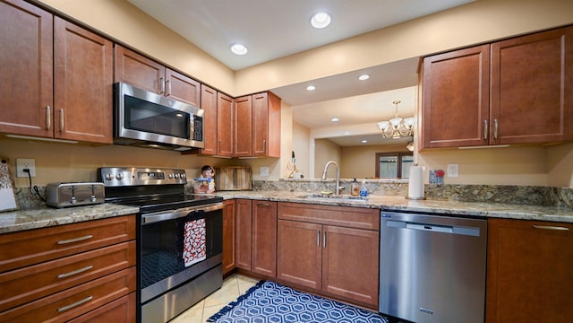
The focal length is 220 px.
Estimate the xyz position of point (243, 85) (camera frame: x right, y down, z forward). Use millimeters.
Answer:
(-555, -967, 2822)

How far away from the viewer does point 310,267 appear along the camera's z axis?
2.02 meters

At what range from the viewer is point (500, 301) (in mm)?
1408

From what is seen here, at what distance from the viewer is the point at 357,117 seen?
16.7 feet

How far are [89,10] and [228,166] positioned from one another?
6.49 ft

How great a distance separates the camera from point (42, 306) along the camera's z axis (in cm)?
110

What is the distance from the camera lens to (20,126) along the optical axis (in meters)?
1.28

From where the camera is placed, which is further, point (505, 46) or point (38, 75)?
point (505, 46)

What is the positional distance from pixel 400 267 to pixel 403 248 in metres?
0.15

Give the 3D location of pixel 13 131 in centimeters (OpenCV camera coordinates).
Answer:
(-156, -17, 126)

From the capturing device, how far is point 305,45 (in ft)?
7.55

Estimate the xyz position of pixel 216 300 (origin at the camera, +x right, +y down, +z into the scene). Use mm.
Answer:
(-624, 1228, 1960)

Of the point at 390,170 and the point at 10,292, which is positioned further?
the point at 390,170

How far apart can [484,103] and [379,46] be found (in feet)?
3.17

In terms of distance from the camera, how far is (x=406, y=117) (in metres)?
5.10

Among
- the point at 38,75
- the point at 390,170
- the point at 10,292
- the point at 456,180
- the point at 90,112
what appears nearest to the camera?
the point at 10,292

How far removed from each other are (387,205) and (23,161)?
101 inches

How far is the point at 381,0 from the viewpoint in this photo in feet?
5.59

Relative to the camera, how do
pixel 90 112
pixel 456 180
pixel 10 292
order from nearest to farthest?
1. pixel 10 292
2. pixel 90 112
3. pixel 456 180

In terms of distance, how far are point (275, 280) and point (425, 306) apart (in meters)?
1.29

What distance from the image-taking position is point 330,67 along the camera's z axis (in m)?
2.23

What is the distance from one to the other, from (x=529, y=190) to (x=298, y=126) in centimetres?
441

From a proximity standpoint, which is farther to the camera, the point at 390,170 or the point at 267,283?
the point at 390,170
